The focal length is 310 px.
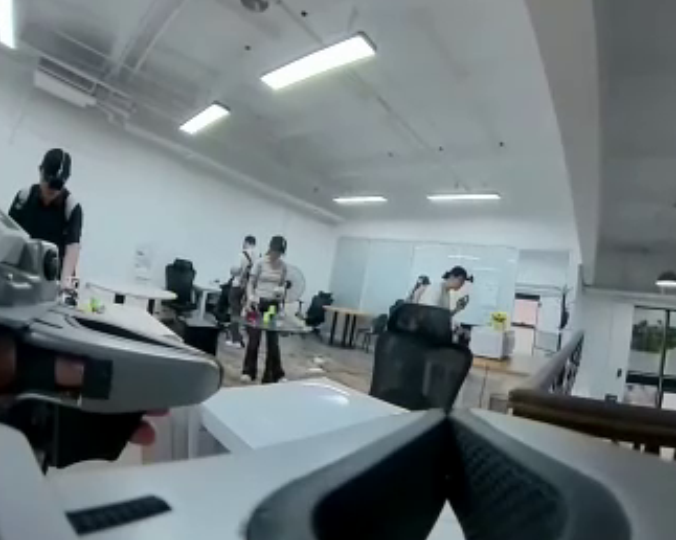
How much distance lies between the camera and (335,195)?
666.4 cm

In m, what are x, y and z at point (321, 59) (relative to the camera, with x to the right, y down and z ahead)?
(-0.210, -1.538, 2.145)

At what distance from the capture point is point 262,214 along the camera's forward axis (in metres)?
5.994

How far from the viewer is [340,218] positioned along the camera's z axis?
6634 mm

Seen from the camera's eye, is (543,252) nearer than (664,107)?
No

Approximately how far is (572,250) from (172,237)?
6212 millimetres

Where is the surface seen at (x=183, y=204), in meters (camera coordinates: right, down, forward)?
(-2.493, -0.999, 5.088)

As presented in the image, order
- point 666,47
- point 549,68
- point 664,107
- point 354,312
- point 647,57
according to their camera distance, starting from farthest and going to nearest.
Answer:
point 354,312
point 664,107
point 647,57
point 666,47
point 549,68

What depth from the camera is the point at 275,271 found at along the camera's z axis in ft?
11.352

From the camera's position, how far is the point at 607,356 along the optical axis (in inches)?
165.38

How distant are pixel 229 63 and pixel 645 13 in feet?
14.132

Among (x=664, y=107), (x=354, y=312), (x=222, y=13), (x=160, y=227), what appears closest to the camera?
(x=664, y=107)

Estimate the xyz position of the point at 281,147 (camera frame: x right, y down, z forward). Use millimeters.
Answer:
(-1100, -2189, 5740)

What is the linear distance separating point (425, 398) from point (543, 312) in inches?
151.69

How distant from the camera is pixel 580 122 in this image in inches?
42.13

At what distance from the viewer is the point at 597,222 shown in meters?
2.101

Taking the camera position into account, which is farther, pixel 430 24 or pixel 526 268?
pixel 526 268

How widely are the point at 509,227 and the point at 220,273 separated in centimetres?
492.5

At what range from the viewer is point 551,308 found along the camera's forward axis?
4041 mm

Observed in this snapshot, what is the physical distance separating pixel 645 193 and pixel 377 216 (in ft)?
15.416

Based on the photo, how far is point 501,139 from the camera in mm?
3673

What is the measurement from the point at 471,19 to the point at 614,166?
2428mm

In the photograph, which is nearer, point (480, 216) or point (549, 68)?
point (549, 68)
